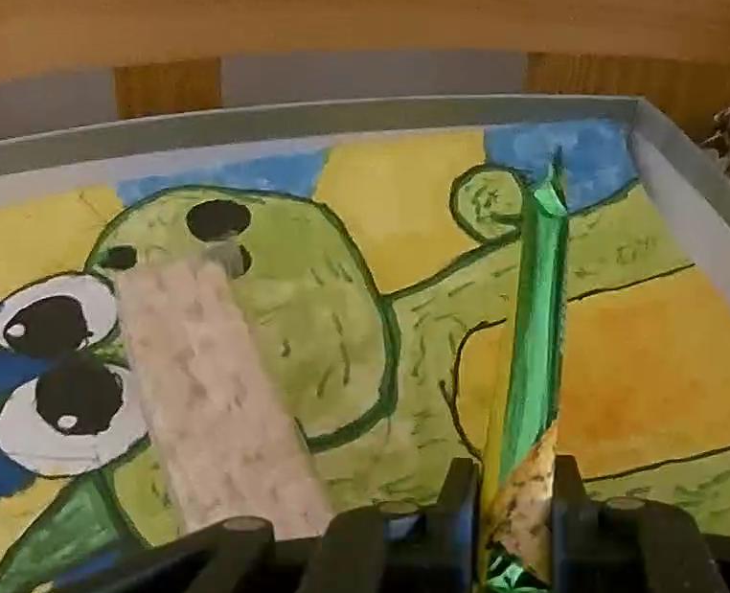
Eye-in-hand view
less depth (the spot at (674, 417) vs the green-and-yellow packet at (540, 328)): The green-and-yellow packet at (540, 328)
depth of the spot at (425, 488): 7.6 inches
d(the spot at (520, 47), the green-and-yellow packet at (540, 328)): 8.0 inches
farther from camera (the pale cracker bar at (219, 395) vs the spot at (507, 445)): The pale cracker bar at (219, 395)
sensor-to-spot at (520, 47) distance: 11.7 inches
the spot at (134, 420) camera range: 8.2 inches
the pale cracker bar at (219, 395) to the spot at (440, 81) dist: 7.3 inches
